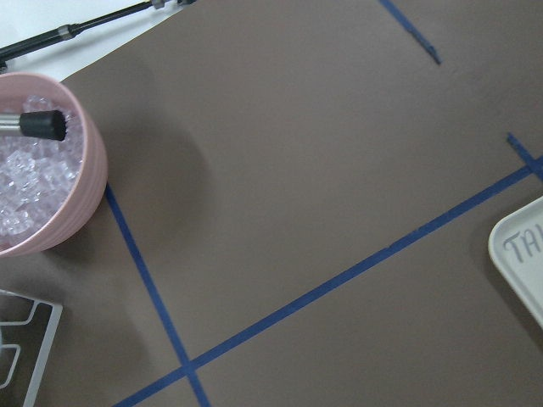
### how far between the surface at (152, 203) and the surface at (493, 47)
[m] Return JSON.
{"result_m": 0.411}

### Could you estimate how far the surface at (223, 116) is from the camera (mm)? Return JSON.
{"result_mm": 461}

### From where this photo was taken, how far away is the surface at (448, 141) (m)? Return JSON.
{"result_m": 0.406}

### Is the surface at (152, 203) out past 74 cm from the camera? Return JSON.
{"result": false}

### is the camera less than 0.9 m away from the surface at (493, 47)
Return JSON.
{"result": true}

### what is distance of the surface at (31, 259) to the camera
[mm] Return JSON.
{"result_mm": 455}

